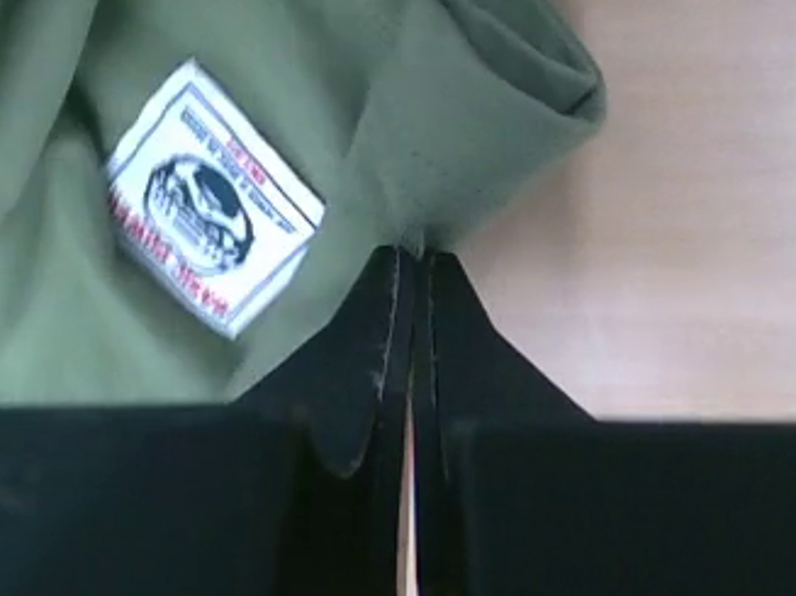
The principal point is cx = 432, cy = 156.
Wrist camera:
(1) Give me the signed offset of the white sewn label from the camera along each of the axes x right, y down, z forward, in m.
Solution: [-0.038, 0.008, 0.165]
